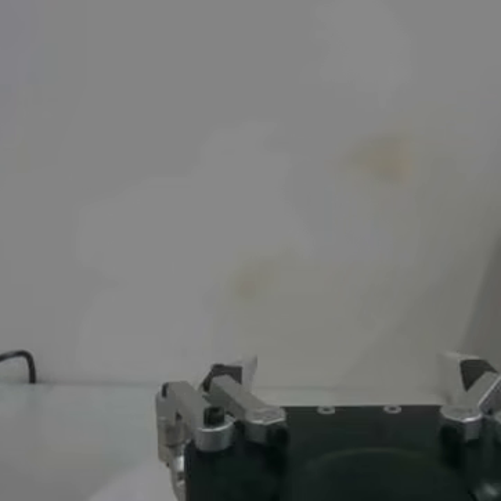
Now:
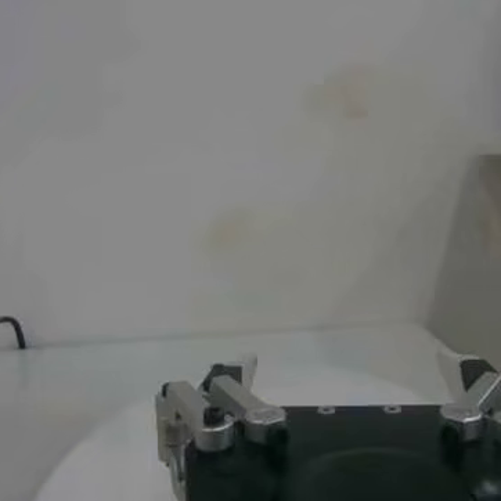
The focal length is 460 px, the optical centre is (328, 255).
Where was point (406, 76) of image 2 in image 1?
[442, 145]
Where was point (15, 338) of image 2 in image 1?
[27, 372]
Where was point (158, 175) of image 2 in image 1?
[188, 222]
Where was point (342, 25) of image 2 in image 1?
[383, 92]
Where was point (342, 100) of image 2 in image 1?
[377, 164]
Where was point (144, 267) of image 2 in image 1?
[164, 313]
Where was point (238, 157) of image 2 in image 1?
[269, 211]
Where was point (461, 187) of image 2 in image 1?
[490, 259]
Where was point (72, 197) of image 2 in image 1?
[102, 237]
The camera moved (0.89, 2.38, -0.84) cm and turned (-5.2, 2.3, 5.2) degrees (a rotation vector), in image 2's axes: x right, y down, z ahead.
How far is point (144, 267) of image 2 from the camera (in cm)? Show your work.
Match in image 1: (164, 313)
Lens distortion: small
With the camera's turn undone = (164, 313) rotated by (5.2, -2.3, -5.2) degrees = (149, 287)
Shift in y = 287 - 267 = 20 px
Pixels from centre = 287 - 255 = 32 px
Depth = (focal length × move down - pixels from centre × move ahead) / shift = (460 × 2.38 - 32 × (-0.84)) / 20 = (1094.8 - (-26.88)) / 20 = 1121.68 / 20 = 56.1 cm
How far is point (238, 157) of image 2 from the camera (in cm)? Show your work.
Match in image 1: (269, 211)
Lens distortion: small
With the camera's turn undone = (269, 211) rotated by (5.2, -2.3, -5.2) degrees = (244, 175)
Shift in y = 175 - 157 = 18 px
Pixels from centre = 175 - 255 = -80 px
Depth = (focal length × move down - pixels from centre × move ahead) / shift = (460 × 2.38 - (-80) × (-0.84)) / 18 = (1094.8 - 67.2) / 18 = 1027.6 / 18 = 57.1 cm
